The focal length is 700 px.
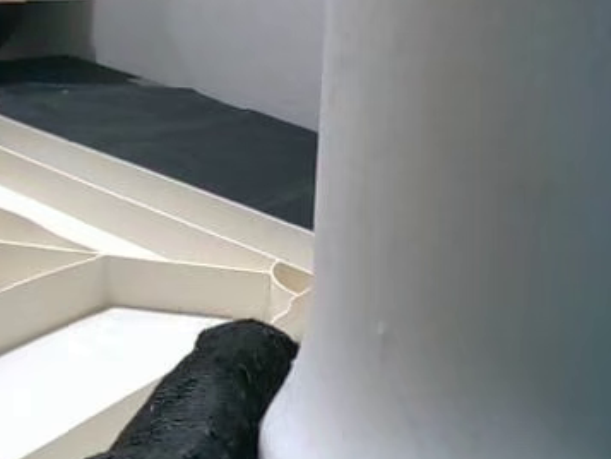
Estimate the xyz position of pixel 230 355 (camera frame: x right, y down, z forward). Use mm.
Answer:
(-8, 14, 80)

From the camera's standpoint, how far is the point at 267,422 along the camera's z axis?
0.219ft

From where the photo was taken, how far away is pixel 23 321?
369 mm

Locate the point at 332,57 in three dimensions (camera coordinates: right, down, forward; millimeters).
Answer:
(3, -16, 65)

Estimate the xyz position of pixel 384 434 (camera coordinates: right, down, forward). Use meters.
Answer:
(0.006, 0.017, 0.056)

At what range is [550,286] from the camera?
5.5 cm

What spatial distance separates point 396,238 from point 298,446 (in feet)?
0.066

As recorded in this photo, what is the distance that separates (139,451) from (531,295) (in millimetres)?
38

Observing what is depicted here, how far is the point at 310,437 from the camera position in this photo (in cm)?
6.0

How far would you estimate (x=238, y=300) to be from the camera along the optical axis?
0.408m

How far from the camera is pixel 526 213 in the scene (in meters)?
0.055

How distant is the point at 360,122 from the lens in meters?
0.061

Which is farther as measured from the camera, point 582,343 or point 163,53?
point 163,53

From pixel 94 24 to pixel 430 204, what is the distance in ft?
3.678

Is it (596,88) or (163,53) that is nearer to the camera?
(596,88)

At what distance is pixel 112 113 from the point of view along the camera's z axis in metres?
0.842

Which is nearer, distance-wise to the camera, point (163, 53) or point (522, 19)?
point (522, 19)

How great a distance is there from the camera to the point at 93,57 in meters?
1.117
